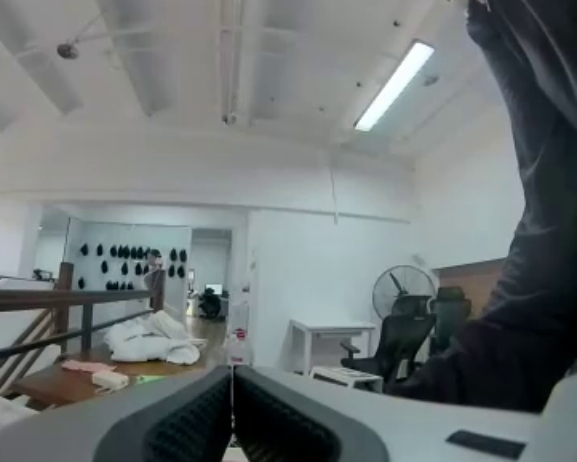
Point to the strip light, then give the depth in m. Answer n/a if you can't see it.
(392, 87), 2.09 m

Which is closer: the white ceiling at (122, 39), the surface at (45, 191)? Answer n/a if you can't see it.
white ceiling at (122, 39)

